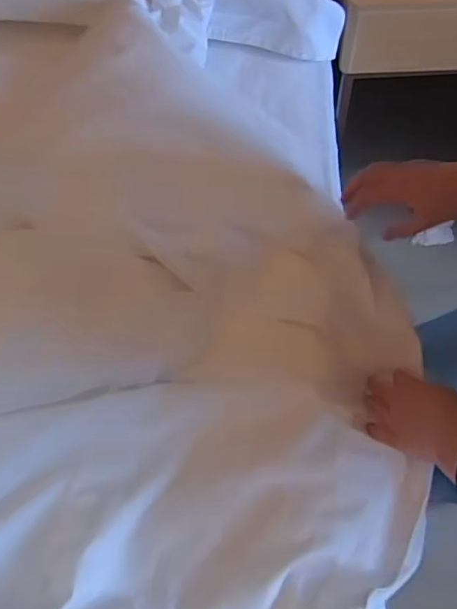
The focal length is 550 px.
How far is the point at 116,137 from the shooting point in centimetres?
58.0

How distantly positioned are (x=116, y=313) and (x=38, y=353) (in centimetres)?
8.2

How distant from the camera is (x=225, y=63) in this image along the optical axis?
772mm

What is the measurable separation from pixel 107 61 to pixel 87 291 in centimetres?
26.3

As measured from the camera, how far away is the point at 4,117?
2.107 ft

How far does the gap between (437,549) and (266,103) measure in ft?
3.222

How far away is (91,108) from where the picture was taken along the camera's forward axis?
588 mm

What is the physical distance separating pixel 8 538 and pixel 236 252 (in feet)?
1.095

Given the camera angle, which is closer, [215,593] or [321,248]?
[215,593]

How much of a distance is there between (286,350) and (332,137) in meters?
0.345

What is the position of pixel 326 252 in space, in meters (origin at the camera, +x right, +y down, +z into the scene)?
(0.112, -0.065, 0.616)

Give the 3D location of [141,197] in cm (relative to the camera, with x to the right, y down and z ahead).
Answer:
(-9.1, -11.8, 57.4)

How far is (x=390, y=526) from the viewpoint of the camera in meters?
0.565

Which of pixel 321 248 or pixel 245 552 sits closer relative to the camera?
pixel 245 552

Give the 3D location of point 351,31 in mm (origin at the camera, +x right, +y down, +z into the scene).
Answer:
(201, -448, 814)

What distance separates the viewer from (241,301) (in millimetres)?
617

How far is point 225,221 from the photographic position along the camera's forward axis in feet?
1.963

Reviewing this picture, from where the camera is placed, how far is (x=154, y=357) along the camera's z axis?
602 mm

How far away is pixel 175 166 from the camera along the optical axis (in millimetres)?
581
